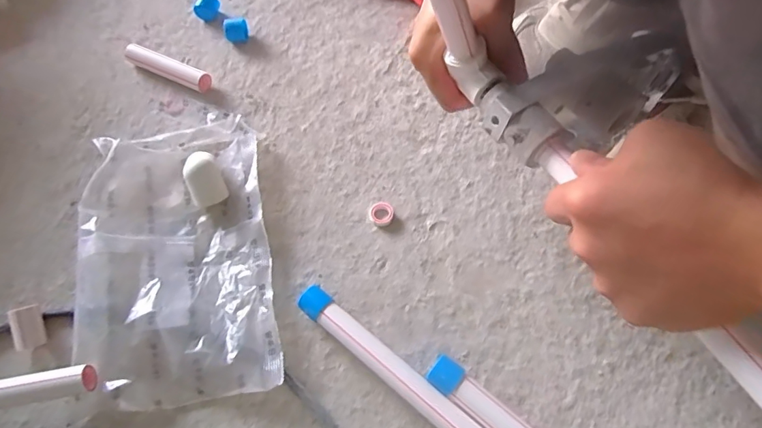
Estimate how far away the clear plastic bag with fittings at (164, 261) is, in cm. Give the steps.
Edge pixels: (176, 130), (176, 407)
Actual size: about 23.2 cm
Size in the image = 407 - 130 = 277 px
Focal length: about 490 px
Depth = focal length * actual size / size in the image = 490 * 23.2 / 277 = 41.0 cm
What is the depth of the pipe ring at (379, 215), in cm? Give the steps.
Edge pixels: (367, 214), (394, 214)
Actual size: about 2.4 cm
Size in the image = 394 - 367 = 27 px
Depth = focal length * actual size / size in the image = 490 * 2.4 / 27 = 43.6 cm
